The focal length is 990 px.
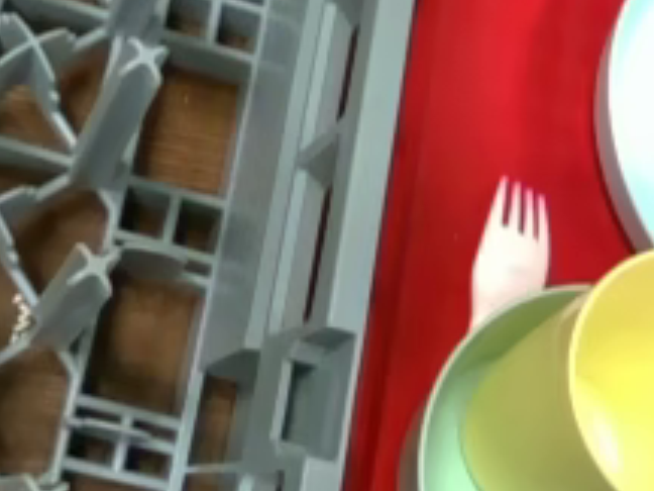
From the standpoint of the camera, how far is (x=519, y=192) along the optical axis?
1.210ft

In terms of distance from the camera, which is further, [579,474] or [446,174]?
[446,174]

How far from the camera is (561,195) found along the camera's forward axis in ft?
1.250

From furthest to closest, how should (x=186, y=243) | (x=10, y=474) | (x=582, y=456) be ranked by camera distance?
(x=186, y=243) → (x=10, y=474) → (x=582, y=456)

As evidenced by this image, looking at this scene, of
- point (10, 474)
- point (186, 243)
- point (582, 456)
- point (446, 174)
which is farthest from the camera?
point (446, 174)

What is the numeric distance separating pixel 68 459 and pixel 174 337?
0.175 feet

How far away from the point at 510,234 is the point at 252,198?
103 millimetres

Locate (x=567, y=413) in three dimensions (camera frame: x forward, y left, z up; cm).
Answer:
(25.1, -5.7, -4.1)

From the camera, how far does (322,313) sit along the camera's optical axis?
22.8 centimetres

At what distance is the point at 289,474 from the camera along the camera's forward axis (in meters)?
0.218

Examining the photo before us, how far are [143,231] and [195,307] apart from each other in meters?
0.029

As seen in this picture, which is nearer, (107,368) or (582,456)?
(582,456)

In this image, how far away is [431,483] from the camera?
0.321 meters

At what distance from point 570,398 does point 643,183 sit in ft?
0.538

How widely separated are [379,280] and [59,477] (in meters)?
0.128

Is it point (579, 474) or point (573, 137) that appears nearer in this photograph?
point (579, 474)

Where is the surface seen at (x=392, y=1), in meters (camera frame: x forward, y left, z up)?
(0.251, -0.015, 0.059)

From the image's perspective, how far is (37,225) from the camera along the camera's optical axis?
29.7cm

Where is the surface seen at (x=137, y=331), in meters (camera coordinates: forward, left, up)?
(0.305, 0.060, -0.027)

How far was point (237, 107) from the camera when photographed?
33.9 cm

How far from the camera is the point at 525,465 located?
28.5cm

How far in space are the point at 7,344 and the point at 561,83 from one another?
230 millimetres

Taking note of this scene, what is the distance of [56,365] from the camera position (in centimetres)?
29.0
